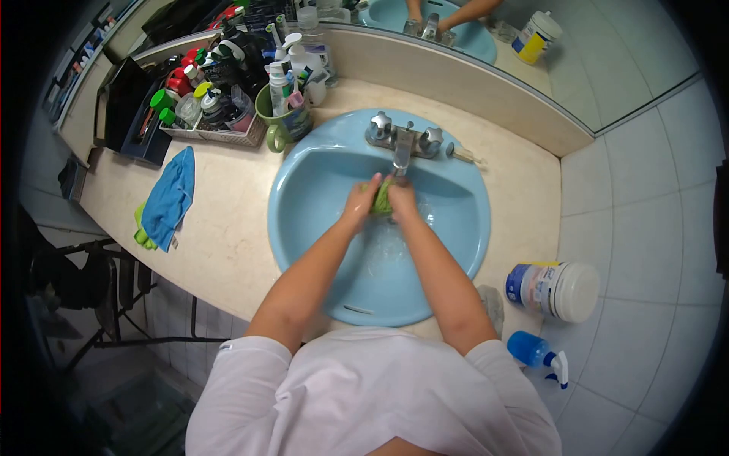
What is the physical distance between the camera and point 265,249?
435mm

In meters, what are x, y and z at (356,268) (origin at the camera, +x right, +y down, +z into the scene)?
(-0.046, 0.116, 0.541)

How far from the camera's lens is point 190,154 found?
17.30 inches

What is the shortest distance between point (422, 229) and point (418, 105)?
306 mm

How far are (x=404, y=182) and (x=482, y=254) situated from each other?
225 mm

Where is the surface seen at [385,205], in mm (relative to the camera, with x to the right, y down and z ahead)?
(19, -28, 470)

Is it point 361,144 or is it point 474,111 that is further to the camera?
point 474,111

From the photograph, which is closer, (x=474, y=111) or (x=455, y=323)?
(x=455, y=323)

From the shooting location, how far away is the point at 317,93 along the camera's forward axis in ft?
1.489

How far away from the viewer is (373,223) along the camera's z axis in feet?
1.852

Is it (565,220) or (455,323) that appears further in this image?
(565,220)

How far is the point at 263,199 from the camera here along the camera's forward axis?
45.3 cm

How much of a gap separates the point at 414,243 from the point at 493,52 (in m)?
0.690

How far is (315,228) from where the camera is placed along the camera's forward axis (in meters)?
0.511

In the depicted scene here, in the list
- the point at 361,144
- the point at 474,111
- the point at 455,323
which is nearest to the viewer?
the point at 455,323

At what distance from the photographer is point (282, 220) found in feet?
1.458

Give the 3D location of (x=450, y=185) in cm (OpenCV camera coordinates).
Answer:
(16.0, -7.2, 48.7)

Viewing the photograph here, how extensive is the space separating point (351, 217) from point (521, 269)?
14.56 inches

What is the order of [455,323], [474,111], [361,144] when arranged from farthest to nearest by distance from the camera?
[474,111]
[361,144]
[455,323]

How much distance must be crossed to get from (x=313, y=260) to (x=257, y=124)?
32.2 centimetres

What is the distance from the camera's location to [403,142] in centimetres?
40.3

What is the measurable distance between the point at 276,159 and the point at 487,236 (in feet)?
1.584

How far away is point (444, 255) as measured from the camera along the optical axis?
0.375m
